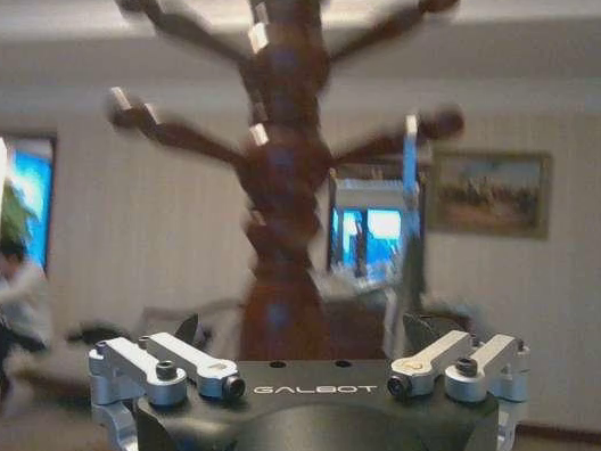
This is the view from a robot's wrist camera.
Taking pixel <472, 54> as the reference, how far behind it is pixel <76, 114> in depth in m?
Roughly 0.84 meters.
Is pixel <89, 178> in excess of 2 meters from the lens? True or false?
True.
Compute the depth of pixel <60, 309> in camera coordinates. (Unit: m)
Roughly 3.68 meters.
